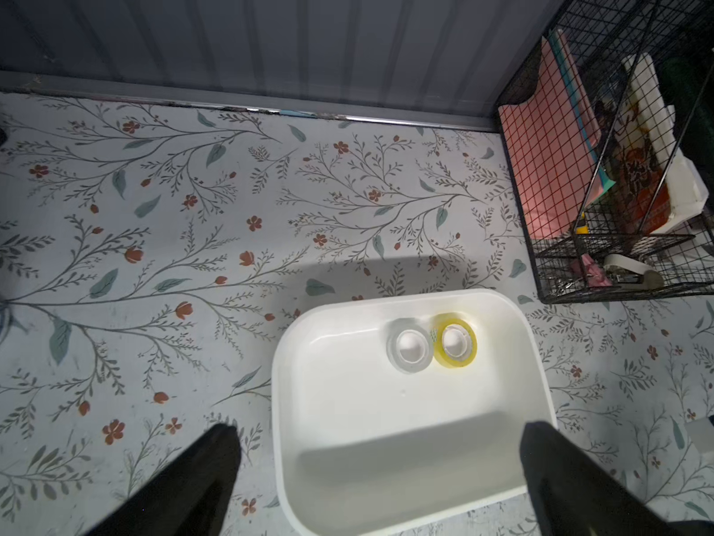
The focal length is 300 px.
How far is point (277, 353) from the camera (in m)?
0.241
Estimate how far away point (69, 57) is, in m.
0.349
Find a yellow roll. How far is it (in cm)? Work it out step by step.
Pixel: (455, 345)
Endpoints: (433, 341), (476, 341)
Span in the image = 476 − 433 = 43 px
True span ≈ 4.9 cm
Depth = focal length × true span / span in the image = 300 × 4.9 / 43 = 34.2 cm
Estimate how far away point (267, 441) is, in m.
0.276
